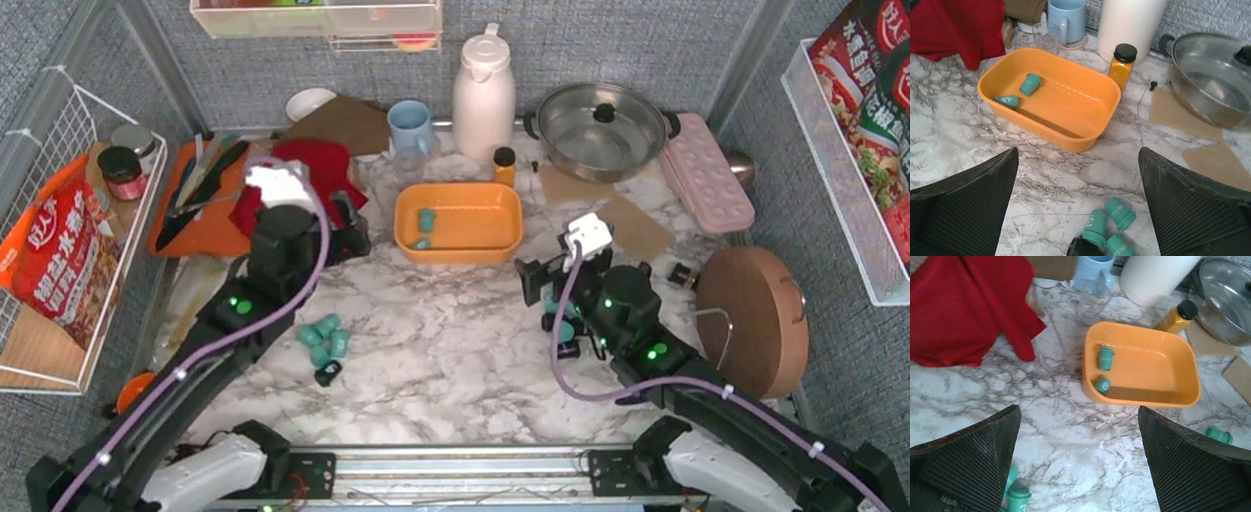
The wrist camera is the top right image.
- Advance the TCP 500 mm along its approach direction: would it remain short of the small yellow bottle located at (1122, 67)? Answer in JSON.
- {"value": false}
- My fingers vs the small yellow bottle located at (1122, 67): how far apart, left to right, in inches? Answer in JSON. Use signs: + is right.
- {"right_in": 3.2}
